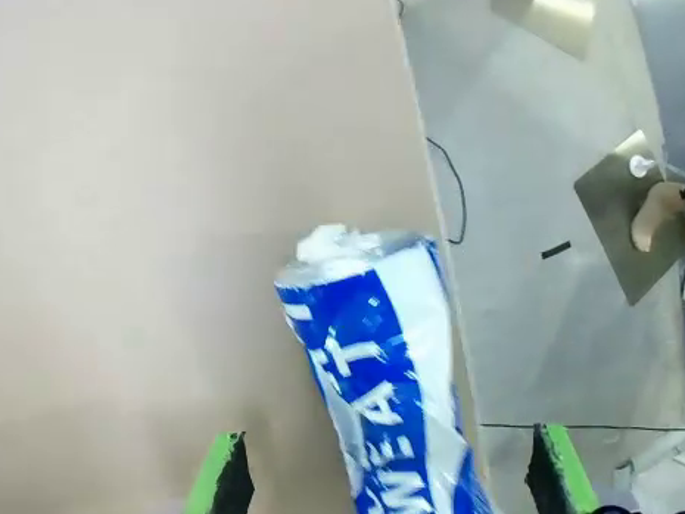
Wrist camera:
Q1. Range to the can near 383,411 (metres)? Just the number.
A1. 0.151

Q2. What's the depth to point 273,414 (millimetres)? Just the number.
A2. 189

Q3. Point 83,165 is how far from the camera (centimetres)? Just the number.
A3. 16.8

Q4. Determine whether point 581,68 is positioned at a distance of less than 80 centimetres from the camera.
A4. No

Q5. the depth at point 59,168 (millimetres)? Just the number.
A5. 166

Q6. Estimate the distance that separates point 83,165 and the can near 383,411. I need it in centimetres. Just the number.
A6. 12.9

